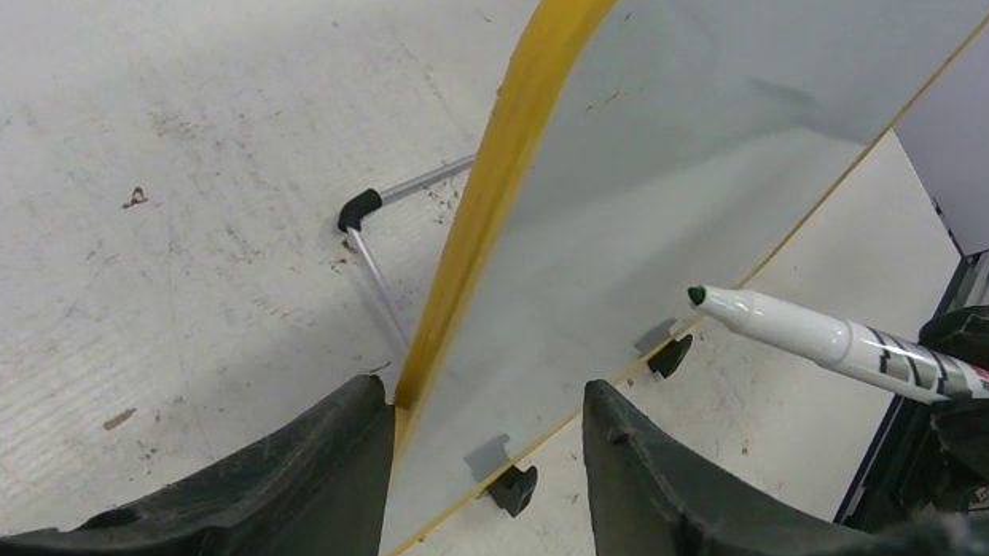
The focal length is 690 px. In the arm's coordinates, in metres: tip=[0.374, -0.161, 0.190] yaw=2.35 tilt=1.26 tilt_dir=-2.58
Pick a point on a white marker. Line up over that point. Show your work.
White marker: pixel (844, 344)
Spot straight below the gripper: (259, 458)
Error right in the image ≈ 0.038 m
Error up in the image ≈ 0.003 m
Image right, in the arm's axes = (cos(yaw), sin(yaw)) = (cos(2.35), sin(2.35)) = (-0.703, 0.711)
Image up, in the arm's axes = (-sin(yaw), cos(yaw)) = (-0.711, -0.703)
Move = error right * image right + error up * image up = 0.038 * (-0.703, 0.711) + 0.003 * (-0.711, -0.703) = (-0.029, 0.025) m
New position = tip + move = (0.374, -0.161) + (-0.029, 0.025) = (0.345, -0.136) m
Length of the move = sqrt((-0.029)^2 + 0.025^2) = 0.038 m
Already lined up (within 0.02 m)? 0.038 >= 0.02, so no
